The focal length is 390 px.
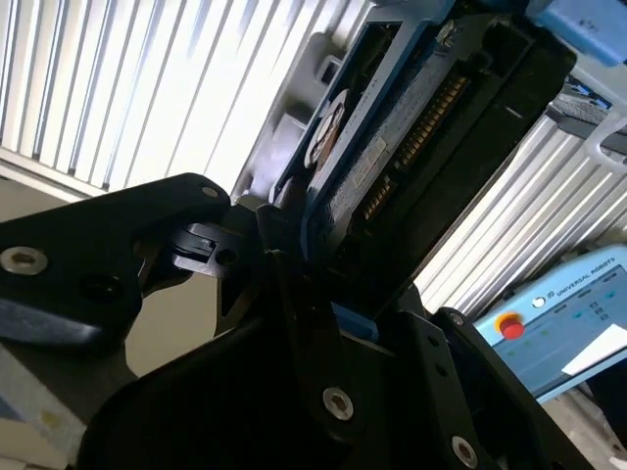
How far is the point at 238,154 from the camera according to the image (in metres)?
0.447

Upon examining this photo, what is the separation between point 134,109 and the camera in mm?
421

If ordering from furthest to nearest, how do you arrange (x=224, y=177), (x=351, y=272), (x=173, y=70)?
(x=224, y=177) > (x=173, y=70) > (x=351, y=272)

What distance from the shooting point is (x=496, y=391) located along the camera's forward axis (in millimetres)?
99

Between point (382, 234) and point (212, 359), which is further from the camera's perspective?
point (382, 234)

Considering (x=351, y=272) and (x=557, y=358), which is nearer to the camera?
(x=351, y=272)

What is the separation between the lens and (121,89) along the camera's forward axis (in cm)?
41.1

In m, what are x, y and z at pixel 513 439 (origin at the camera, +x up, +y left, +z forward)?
(-0.048, -0.047, 0.090)

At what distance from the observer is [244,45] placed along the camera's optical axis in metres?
0.391

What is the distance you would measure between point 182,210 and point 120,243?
0.021 metres

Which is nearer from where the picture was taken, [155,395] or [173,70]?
[155,395]

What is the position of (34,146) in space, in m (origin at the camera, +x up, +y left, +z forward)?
(0.100, 0.319, 0.443)

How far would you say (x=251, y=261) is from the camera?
0.110 meters

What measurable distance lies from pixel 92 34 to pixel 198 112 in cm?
12.3

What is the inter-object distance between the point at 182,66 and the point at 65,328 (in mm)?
398

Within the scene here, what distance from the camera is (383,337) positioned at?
0.360 feet

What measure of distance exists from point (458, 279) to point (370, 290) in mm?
474

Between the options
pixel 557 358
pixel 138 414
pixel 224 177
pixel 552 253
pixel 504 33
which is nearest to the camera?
pixel 138 414

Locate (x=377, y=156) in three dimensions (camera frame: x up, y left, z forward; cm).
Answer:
(2.1, -1.8, 10.9)

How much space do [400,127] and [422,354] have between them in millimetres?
58

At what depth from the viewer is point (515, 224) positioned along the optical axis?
0.497 m

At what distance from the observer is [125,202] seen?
0.091 meters

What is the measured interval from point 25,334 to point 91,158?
454 mm
